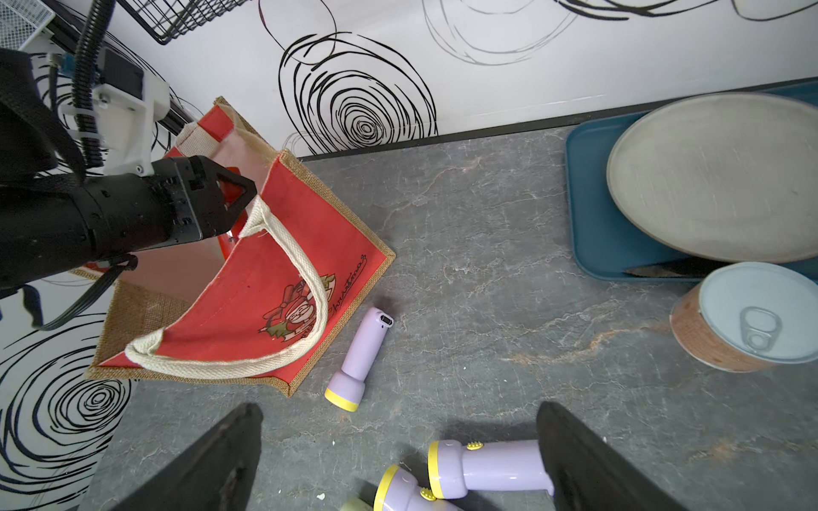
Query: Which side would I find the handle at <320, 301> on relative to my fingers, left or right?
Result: Left.
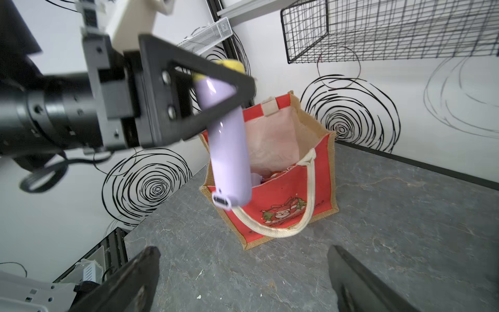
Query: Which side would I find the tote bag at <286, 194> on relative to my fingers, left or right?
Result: Right.
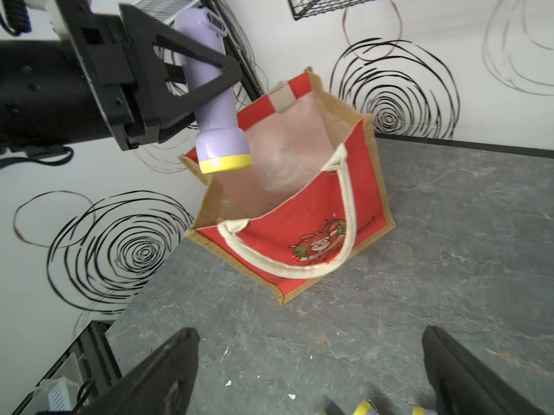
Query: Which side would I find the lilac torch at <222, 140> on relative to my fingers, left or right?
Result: Left.
